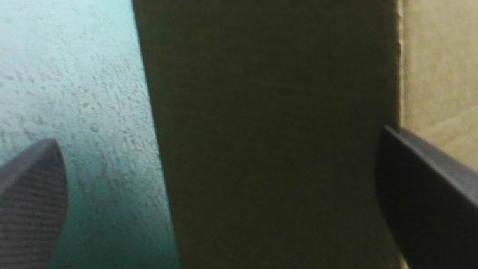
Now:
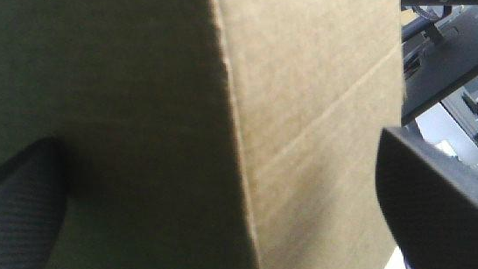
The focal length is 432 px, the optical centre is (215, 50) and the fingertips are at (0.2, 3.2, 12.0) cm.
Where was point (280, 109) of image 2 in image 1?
[441, 89]
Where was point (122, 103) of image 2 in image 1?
[302, 73]
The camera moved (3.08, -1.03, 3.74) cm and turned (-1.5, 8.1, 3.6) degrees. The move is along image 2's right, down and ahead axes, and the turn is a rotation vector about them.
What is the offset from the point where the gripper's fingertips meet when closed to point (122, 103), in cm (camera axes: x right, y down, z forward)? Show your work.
In image 1: (302, 73)
Lens distortion: small
Corrected for the turn = (302, 73) rotated by (1.5, -8.1, -3.6) degrees = (241, 58)
Parallax in x = 241 - 122 = 119 px
Pixels from centre = 241 - 215 = 26 px
Depth = (focal length * move right - pixels from centre * move ahead) / parallax = (432 * 3.08 - 26 * 3.74) / 119 = (1330.56 - 97.24) / 119 = 1233.32 / 119 = 10.4 cm
Right of the camera = (x - centre x) * depth / focal length = (122 - 215) * 10.4 / 432 = -2.2 cm
Down from the camera = (y - centre y) * depth / focal length = (103 - 50) * 10.4 / 432 = 1.3 cm
Offset = (right, down, depth) - fingertips = (-2.2, 1.3, 10.4) - (0.2, 3.2, 12.0) = (-2.4, -1.9, -1.6) cm
Would the fingertips close on that exact spot? no
